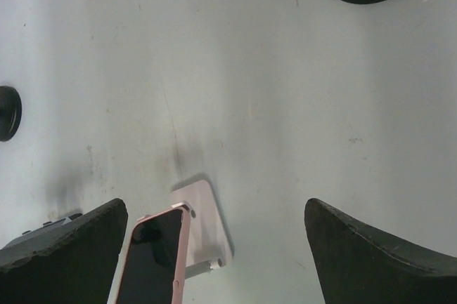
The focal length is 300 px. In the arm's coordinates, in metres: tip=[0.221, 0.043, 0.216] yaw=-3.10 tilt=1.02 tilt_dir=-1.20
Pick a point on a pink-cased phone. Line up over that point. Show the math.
Pink-cased phone: at (185, 222)
Going straight down, the gripper lands at: (306, 191)
Gap right in the picture ~ -0.100 m
Gap up in the picture ~ -0.028 m
Picture right, in the arm's axes = (cos(yaw), sin(yaw)) = (cos(-3.10), sin(-3.10)) = (-0.999, -0.042)
Picture up, in the arm's axes = (-sin(yaw), cos(yaw)) = (0.042, -0.999)
Move = gap right * picture right + gap up * picture up = -0.100 * (-0.999, -0.042) + (-0.028) * (0.042, -0.999) = (0.099, 0.032) m
Goal = tip + move = (0.221, 0.043) + (0.099, 0.032) = (0.320, 0.075) m
Distance to move = sqrt(0.099**2 + 0.032**2) = 0.104 m
Lined up already (within 0.02 m)? 0.104 >= 0.02, so no
